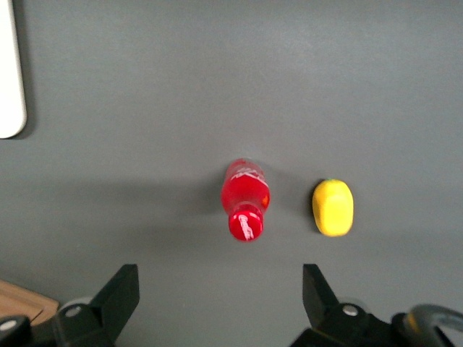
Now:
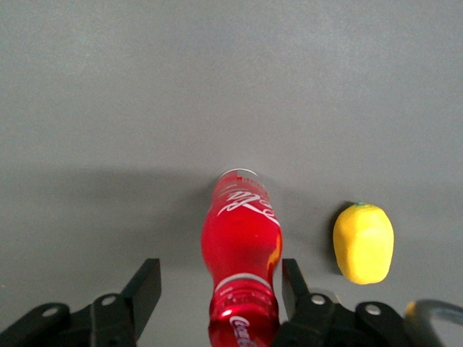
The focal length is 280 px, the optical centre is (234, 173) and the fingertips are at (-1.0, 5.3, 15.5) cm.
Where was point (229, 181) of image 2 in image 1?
[237, 164]
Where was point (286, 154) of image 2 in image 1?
[277, 146]
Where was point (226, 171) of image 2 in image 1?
[234, 159]
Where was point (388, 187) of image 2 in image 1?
[350, 167]
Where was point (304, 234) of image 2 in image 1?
[292, 203]
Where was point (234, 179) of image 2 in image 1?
[240, 163]
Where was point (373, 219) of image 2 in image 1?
[337, 189]
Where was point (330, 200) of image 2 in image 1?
[309, 178]
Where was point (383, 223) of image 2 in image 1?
[345, 192]
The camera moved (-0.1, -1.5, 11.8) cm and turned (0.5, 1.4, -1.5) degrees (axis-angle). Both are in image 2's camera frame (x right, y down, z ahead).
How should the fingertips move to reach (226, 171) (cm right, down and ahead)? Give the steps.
Same point in image 1: (234, 159)
Lens distortion: small
Without the rotation = (234, 159) rotated by (-0.5, -1.4, 1.5) degrees = (227, 161)
Shift in y = 161 - 171 = -10 px
Pixels from centre = 161 - 173 = -12 px
Depth = (focal length * move down - pixels from centre * move ahead) / shift = (280 * (-1.5) - (-12) * 11.8) / (-10) = (-420 - (-141.6)) / (-10) = -278.4 / (-10) = 27.8 cm
Right of the camera = (x - centre x) * depth / focal length = (226 - 234) * 27.8 / 280 = -0.8 cm
Down from the camera = (y - centre y) * depth / focal length = (171 - 173) * 27.8 / 280 = -0.2 cm
From the fingertips = (right, down, depth) - fingertips = (-0.8, -0.2, 27.8) - (-1.0, 5.3, 15.5) = (0.2, -5.5, 12.3) cm
Between the fingers? no
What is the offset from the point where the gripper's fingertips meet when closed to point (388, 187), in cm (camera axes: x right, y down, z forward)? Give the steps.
Same point in image 1: (350, 167)
Lens distortion: small
Without the rotation = (350, 167) rotated by (-0.5, -1.4, 1.5) degrees = (342, 172)
Shift in x = 342 - 388 = -46 px
Pixels from centre = 342 - 234 = 108 px
Depth = (focal length * move right - pixels from centre * move ahead) / shift = (280 * (-0.1) - 108 * 11.8) / (-46) = (-28 - 1274.4) / (-46) = -1302.4 / (-46) = 28.3 cm
Right of the camera = (x - centre x) * depth / focal length = (388 - 234) * 28.3 / 280 = 15.6 cm
Down from the camera = (y - centre y) * depth / focal length = (187 - 173) * 28.3 / 280 = 1.4 cm
From the fingertips = (right, down, depth) - fingertips = (15.6, 1.4, 28.3) - (-1.0, 5.3, 15.5) = (16.6, -3.9, 12.8) cm
Between the fingers? no
